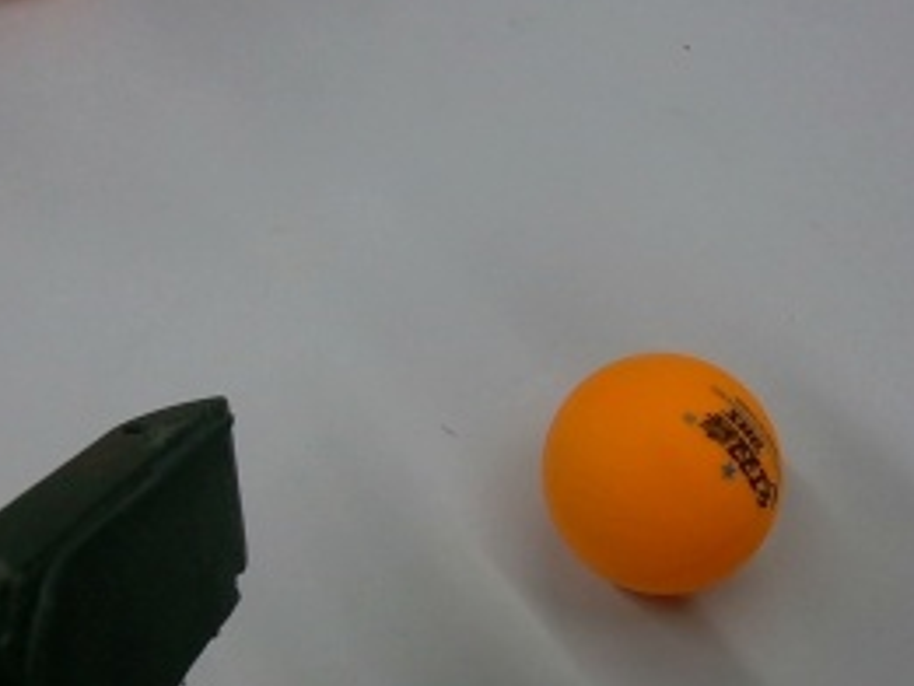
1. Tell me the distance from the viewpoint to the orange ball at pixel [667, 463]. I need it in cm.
11.0cm
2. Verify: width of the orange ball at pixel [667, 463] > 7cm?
No
